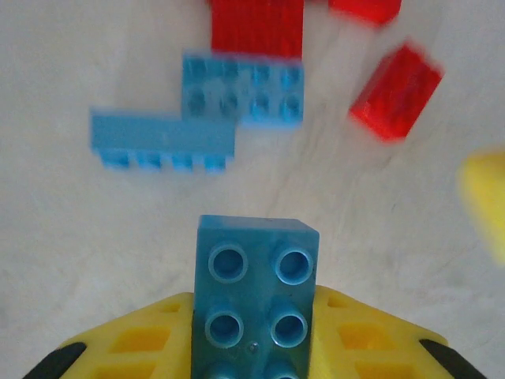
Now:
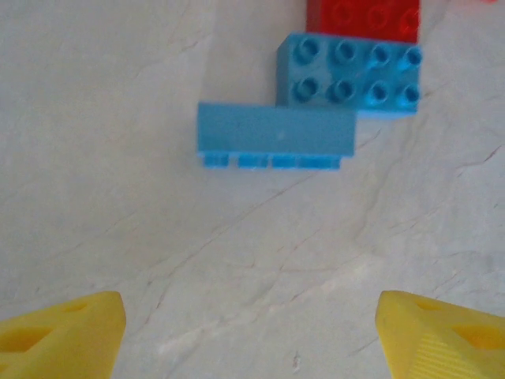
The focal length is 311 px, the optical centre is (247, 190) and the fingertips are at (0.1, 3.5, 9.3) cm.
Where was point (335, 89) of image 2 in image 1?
[223, 101]
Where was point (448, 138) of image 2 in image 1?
[345, 146]
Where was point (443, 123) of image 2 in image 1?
[339, 133]
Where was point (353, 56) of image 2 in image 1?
[239, 73]
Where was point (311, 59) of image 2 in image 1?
[201, 76]
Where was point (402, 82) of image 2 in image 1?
[284, 95]
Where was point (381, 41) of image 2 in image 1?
[266, 59]
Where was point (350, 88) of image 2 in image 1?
[237, 100]
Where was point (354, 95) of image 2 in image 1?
[240, 106]
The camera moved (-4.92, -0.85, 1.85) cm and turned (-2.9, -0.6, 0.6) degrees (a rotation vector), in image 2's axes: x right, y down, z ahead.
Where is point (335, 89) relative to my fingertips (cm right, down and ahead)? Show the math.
In image 1: (223, 101)
Lens distortion: small
Without the rotation = (223, 101) rotated by (2.9, 0.6, -0.6) degrees = (225, 84)
Shift in x = 225 - 335 = -110 px
Pixels from centre = 225 - 247 = -22 px
Depth = (focal length * move right - pixels from centre * move ahead) / shift = (311 * (-4.92) - (-22) * 1.85) / (-110) = (-1530.12 - (-40.7)) / (-110) = -1489.42 / (-110) = 13.5 cm
Right of the camera = (x - centre x) * depth / focal length = (335 - 247) * 13.5 / 311 = 3.8 cm
Down from the camera = (y - centre y) * depth / focal length = (89 - 190) * 13.5 / 311 = -4.4 cm
Offset = (right, down, depth) - fingertips = (3.8, -4.4, 13.5) - (0.1, 3.5, 9.3) = (3.7, -7.9, 4.2) cm
Is that point where the fingertips would close? no
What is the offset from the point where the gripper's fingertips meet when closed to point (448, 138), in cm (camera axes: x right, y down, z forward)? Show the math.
In image 1: (345, 146)
Lens distortion: small
Without the rotation = (345, 146) rotated by (2.9, 0.6, -0.6) degrees = (349, 129)
Shift in x = 349 - 448 = -99 px
Pixels from centre = 349 - 247 = 102 px
Depth = (focal length * move right - pixels from centre * move ahead) / shift = (311 * (-4.92) - 102 * 1.85) / (-99) = (-1530.12 - 188.7) / (-99) = -1718.82 / (-99) = 17.4 cm
Right of the camera ≈ 11.4 cm
Down from the camera ≈ -2.9 cm
Offset = (right, down, depth) - fingertips = (11.4, -2.9, 17.4) - (0.1, 3.5, 9.3) = (11.3, -6.4, 8.1) cm
Is that point where the fingertips would close? no
